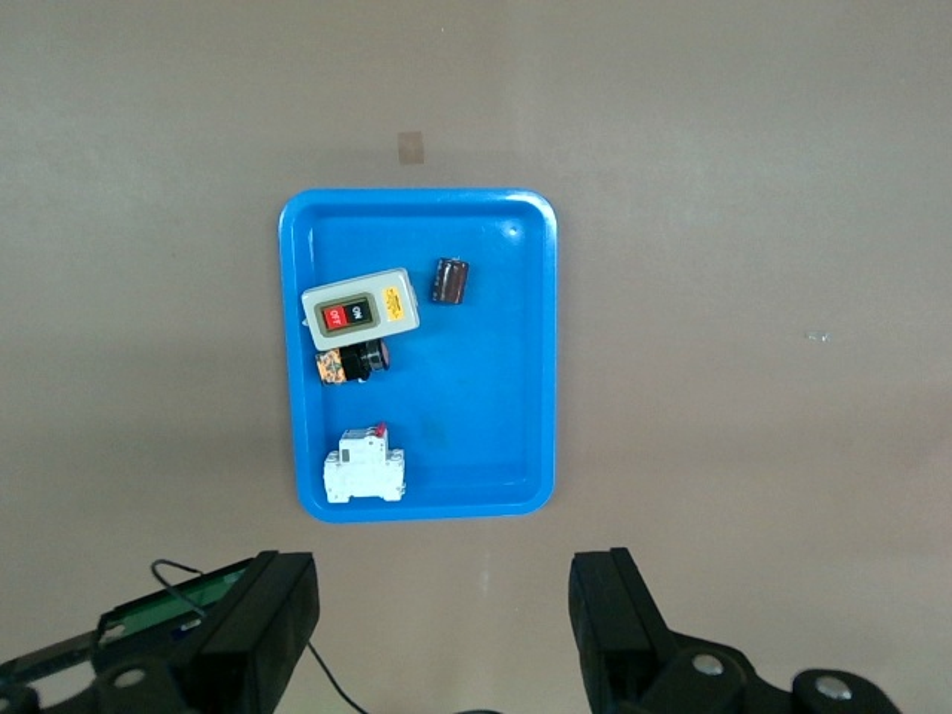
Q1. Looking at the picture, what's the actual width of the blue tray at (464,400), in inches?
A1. Roughly 10.3 inches.

